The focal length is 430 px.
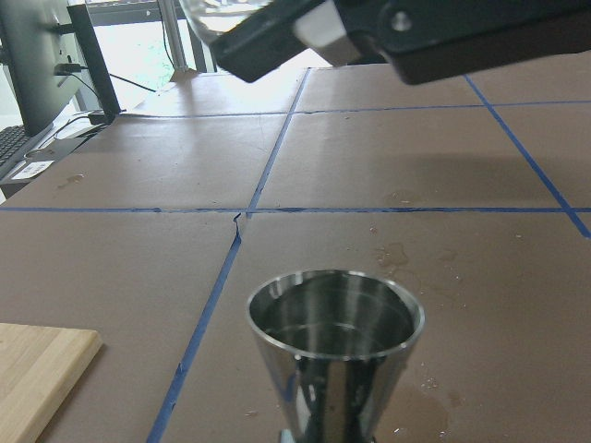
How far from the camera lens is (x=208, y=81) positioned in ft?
3.961

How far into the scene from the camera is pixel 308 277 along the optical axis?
0.138m

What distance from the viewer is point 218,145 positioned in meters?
0.799

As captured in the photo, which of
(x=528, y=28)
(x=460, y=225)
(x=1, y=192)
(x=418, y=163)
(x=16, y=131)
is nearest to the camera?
(x=528, y=28)

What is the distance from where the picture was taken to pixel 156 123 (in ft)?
3.086

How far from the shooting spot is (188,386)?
35.3 centimetres

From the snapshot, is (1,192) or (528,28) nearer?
(528,28)

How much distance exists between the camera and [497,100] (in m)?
0.883

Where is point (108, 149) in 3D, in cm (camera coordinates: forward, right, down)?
(82.1, -35.8, -14.2)

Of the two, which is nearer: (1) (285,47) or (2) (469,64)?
(2) (469,64)

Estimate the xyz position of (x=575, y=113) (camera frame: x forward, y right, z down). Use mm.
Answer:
(783, 512, -202)

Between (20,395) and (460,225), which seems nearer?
(20,395)

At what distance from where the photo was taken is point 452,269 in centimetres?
44.8

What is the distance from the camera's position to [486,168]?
24.92 inches

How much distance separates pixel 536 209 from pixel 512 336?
0.229 meters

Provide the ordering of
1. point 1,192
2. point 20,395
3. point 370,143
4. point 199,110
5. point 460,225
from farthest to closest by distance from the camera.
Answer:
point 199,110, point 1,192, point 370,143, point 460,225, point 20,395

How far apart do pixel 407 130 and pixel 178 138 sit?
438 millimetres

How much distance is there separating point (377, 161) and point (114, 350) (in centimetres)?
46.9

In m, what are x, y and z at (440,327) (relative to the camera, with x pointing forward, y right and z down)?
(0.385, 0.129, 0.092)

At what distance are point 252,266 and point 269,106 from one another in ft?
1.896

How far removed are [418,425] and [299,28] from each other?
0.284m

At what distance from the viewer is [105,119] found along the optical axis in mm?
1095

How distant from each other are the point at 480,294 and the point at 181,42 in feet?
3.728
